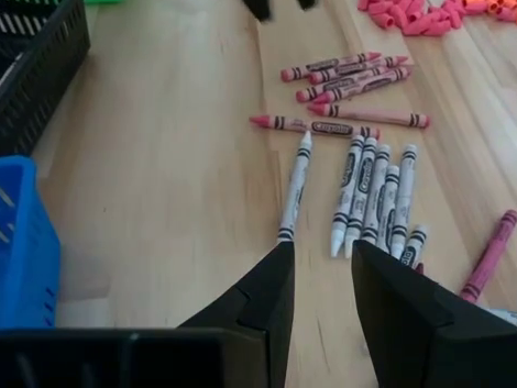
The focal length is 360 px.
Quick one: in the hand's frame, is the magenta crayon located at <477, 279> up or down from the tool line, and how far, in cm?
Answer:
Down by 6.0 cm
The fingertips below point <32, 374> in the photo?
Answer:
No
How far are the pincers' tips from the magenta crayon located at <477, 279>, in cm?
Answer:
Approximately 13.2 cm
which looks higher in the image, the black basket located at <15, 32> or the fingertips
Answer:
The black basket located at <15, 32>
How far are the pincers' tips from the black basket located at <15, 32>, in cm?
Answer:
Approximately 30.9 cm
